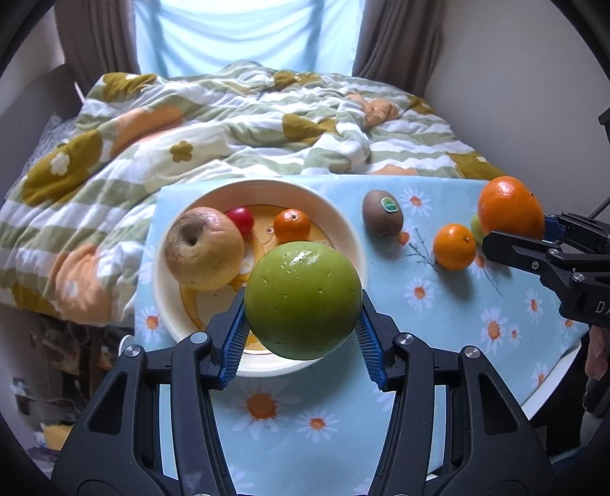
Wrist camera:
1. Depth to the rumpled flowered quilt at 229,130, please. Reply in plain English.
Roughly 23.7 in.
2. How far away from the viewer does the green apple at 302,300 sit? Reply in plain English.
I'd say 3.1 in.
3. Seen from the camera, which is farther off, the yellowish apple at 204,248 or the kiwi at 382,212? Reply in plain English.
The farther one is the kiwi.
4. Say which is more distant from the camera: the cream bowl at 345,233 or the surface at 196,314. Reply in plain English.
The cream bowl at 345,233, I'd say.
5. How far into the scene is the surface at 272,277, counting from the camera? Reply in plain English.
Estimated at 3.3 in.
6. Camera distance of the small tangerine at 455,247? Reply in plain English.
Its depth is about 8.9 in.
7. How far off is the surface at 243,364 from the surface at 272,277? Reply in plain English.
About 4.8 in apart.
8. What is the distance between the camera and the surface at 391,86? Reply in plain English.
Maybe 42.9 in.
